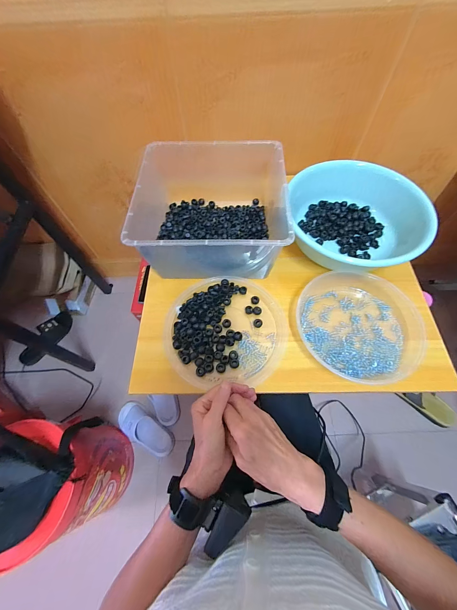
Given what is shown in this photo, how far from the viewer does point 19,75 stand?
506 millimetres

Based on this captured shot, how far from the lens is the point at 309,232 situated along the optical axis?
0.59m

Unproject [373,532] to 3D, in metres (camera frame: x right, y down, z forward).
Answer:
(0.153, 0.239, 0.259)

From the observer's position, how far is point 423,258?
3.318 feet

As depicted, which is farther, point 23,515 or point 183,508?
point 23,515

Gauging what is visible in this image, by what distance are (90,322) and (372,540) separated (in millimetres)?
1108

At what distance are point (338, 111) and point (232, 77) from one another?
260mm

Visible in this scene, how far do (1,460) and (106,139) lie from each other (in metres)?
0.78

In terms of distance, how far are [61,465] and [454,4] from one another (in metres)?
1.14

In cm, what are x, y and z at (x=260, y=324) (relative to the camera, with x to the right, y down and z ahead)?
(6.3, 3.9, 49.1)

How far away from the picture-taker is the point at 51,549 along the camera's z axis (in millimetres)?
839

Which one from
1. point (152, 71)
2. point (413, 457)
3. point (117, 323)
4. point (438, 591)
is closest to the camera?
point (438, 591)

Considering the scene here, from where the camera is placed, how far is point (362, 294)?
0.52 metres

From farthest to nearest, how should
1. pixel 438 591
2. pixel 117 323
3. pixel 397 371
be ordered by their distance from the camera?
1. pixel 117 323
2. pixel 397 371
3. pixel 438 591

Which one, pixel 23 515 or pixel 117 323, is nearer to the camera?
pixel 23 515

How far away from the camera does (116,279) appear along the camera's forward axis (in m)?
1.11

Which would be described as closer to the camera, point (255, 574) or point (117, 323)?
point (255, 574)

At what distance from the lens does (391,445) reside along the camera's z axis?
0.83 metres

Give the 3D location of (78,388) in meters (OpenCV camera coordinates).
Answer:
(-0.550, 0.305, 0.904)

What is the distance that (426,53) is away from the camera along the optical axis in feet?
1.64

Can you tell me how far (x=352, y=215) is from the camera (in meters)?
0.61

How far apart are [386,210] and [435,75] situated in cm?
28.9

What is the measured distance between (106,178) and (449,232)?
1.20 metres
